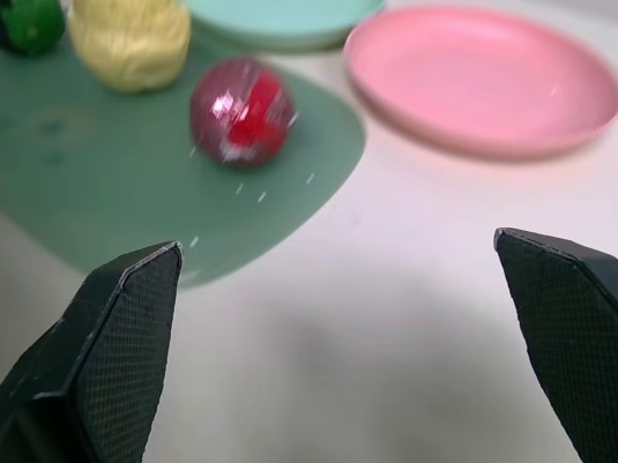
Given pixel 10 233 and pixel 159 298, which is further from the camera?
pixel 10 233

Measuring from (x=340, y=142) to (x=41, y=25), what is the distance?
229mm

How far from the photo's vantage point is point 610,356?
0.222 feet

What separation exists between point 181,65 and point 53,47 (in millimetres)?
128

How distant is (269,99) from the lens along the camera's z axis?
24.5cm

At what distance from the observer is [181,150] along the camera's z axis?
0.276m

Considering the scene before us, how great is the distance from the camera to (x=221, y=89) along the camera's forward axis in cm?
23.9

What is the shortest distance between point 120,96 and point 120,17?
0.213 feet

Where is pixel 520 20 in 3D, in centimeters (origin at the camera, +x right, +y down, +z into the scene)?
(16.9, -17.0, 36.4)

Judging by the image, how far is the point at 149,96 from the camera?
31.7 centimetres

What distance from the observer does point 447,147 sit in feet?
0.949

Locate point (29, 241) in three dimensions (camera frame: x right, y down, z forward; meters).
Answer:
(-0.138, 0.005, 0.219)

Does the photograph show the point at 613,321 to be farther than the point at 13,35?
No

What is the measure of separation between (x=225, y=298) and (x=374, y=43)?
240 millimetres

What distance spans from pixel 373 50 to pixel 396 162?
0.112 m

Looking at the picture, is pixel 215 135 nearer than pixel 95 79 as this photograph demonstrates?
Yes

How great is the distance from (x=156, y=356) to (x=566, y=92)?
0.347 meters

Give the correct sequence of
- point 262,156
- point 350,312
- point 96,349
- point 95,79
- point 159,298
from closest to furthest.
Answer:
1. point 96,349
2. point 159,298
3. point 350,312
4. point 262,156
5. point 95,79

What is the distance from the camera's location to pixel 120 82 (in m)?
0.279

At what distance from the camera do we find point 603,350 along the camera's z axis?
6.9 centimetres

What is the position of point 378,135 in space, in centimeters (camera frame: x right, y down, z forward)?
(4.5, -6.2, 29.6)

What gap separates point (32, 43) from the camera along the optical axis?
0.313m

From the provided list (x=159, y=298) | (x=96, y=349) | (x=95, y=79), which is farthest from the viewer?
(x=95, y=79)
